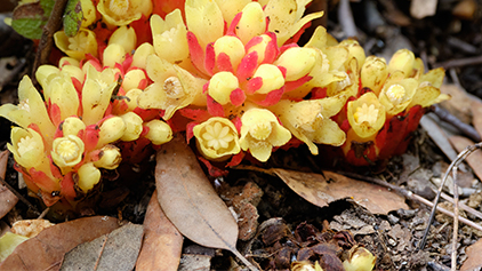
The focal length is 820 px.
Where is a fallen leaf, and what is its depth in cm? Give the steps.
Position in the image: (339, 190)
Edges: (239, 167), (407, 205)
Size in the image = sqrt((407 - 239)^2 + (205 - 167)^2) = 172 px
True size: about 3.9 cm
Distance = focal length * true size / size in the image = 820 * 3.9 / 172 = 18.6 cm
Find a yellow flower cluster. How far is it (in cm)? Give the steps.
Position in the image: (203, 60)
Edges: (22, 80), (440, 70)
Size in the image = sqrt((440 - 22)^2 + (80 - 70)^2) = 418 px
True size: about 9.2 cm
Distance = focal length * true size / size in the image = 820 * 9.2 / 418 = 18.0 cm
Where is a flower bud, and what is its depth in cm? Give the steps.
Position in the image: (366, 116)
Edges: (366, 93), (367, 140)
Size in the image = sqrt((367 - 366)^2 + (140 - 93)^2) = 47 px
True size: about 1.1 cm
Distance = focal length * true size / size in the image = 820 * 1.1 / 47 = 19.2 cm
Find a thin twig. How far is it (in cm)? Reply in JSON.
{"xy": [442, 186], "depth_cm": 18.7}
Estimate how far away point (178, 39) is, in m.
0.178
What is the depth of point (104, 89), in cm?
17.3
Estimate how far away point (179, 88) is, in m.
0.174
